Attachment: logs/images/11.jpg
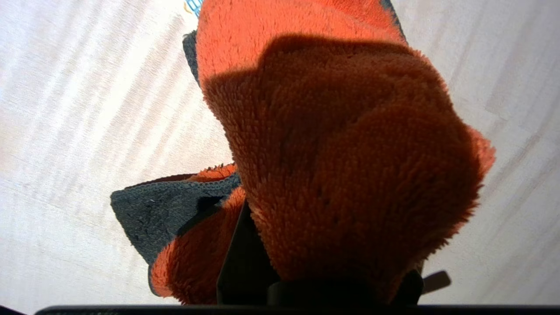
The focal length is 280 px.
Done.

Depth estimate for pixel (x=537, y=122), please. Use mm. 137
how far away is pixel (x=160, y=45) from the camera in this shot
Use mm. 131
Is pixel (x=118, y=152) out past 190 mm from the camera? no
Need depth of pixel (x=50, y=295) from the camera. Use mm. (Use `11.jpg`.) 160
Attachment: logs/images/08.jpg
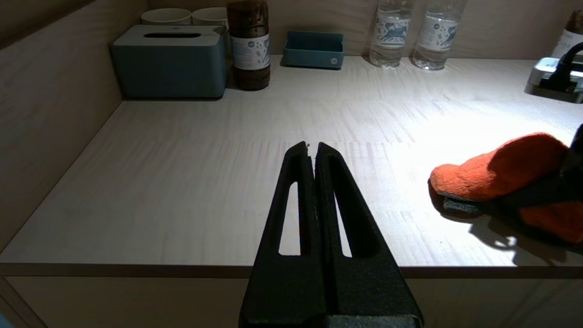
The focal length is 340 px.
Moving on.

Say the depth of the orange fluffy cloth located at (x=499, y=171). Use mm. 340
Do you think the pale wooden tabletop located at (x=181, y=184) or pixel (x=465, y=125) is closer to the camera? pale wooden tabletop located at (x=181, y=184)
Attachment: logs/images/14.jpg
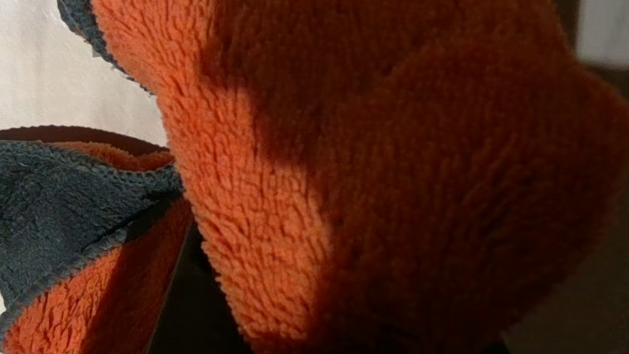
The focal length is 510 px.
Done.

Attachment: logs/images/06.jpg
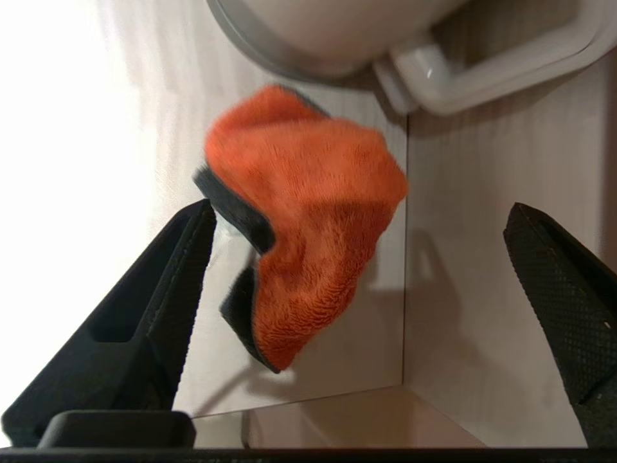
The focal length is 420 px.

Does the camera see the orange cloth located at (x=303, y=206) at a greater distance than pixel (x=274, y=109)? no
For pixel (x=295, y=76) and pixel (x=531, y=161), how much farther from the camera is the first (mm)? 78
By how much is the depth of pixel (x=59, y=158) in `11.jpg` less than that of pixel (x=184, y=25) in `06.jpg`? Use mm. 114
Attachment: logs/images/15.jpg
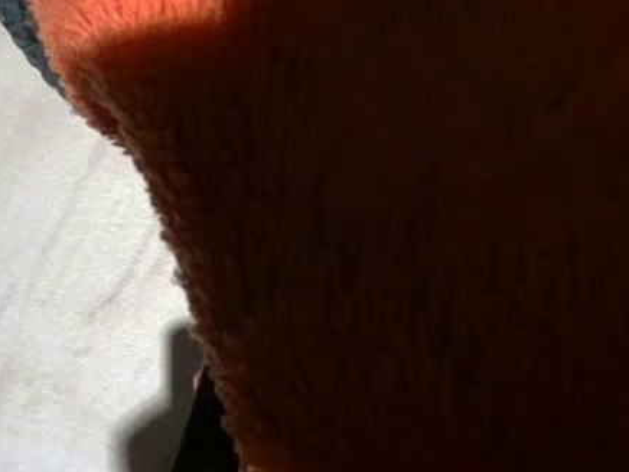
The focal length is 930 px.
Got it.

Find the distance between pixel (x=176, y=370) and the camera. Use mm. 238
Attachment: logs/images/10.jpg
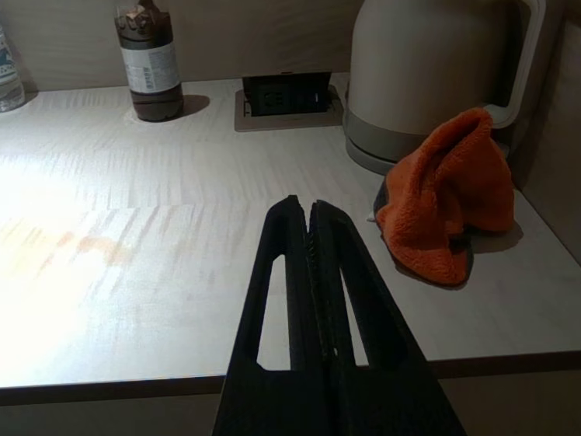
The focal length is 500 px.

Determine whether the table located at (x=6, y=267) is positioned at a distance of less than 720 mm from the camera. yes
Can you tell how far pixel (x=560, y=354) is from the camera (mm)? 328
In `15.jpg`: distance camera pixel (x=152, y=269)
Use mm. 236
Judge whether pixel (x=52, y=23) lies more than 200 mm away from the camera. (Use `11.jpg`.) no
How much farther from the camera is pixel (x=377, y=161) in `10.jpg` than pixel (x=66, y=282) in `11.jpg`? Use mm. 347
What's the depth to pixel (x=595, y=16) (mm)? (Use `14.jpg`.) 127
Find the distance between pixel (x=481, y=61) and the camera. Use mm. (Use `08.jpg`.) 733
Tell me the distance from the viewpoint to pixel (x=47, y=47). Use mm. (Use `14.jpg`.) 120
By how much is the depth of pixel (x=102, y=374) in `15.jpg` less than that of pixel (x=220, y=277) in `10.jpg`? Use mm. 155
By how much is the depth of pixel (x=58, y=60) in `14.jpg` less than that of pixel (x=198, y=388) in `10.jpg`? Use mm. 199
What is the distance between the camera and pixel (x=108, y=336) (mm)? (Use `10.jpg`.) 346
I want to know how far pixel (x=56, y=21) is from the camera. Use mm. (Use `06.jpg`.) 237
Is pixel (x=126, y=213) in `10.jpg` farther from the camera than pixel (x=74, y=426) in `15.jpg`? yes
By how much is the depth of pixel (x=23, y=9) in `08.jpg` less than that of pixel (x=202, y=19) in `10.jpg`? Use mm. 337
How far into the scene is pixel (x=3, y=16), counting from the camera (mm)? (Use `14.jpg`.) 116
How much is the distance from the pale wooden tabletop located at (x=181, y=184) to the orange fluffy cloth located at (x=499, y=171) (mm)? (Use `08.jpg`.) 340
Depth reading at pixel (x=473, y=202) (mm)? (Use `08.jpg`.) 384
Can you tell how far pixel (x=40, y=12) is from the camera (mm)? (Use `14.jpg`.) 117
